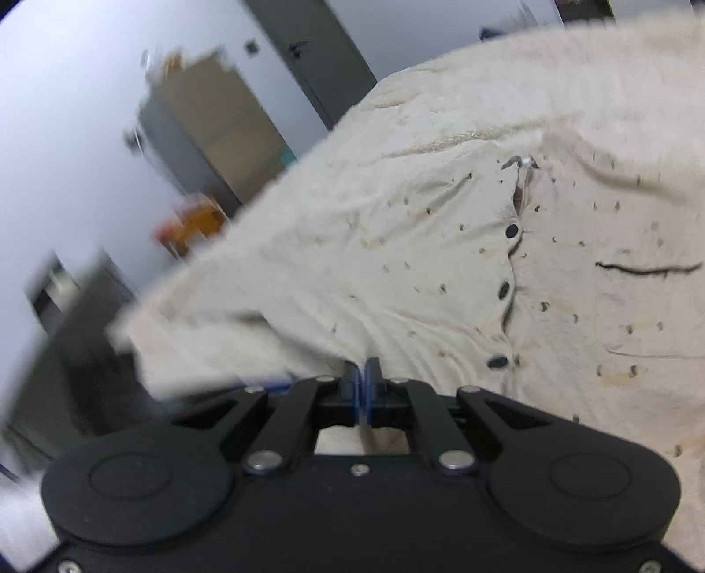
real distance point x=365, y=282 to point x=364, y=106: 100.4 centimetres.
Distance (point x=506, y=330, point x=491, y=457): 20.2 centimetres.
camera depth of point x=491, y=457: 6.3 centimetres.
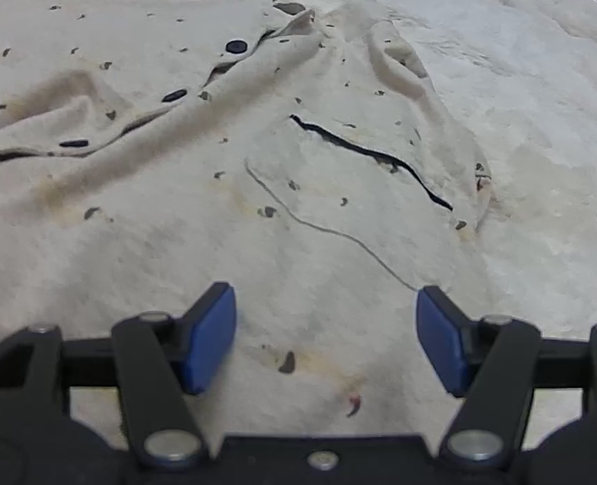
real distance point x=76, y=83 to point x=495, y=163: 29.6 centimetres.
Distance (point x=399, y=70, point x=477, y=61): 19.2 centimetres.
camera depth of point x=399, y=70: 38.9 centimetres.
